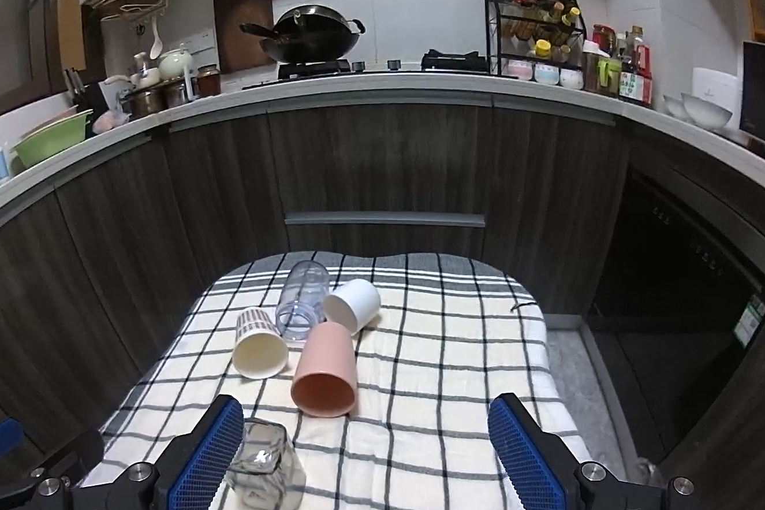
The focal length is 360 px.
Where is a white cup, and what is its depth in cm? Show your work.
Pixel: (355, 305)
Endpoints: (336, 289), (370, 321)
Size in the image = sqrt((370 - 336)^2 + (321 - 289)^2) = 47 px
True size: about 6.6 cm
Distance = focal length * true size / size in the image = 360 * 6.6 / 47 = 50.6 cm
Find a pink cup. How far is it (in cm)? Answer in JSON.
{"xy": [325, 371], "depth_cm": 36.8}
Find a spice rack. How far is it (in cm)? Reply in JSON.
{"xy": [532, 36], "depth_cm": 92.1}
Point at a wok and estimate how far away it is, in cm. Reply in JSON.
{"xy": [310, 36], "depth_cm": 83.4}
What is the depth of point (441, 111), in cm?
78.6
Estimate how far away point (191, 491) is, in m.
0.07
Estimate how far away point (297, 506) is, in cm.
30.9
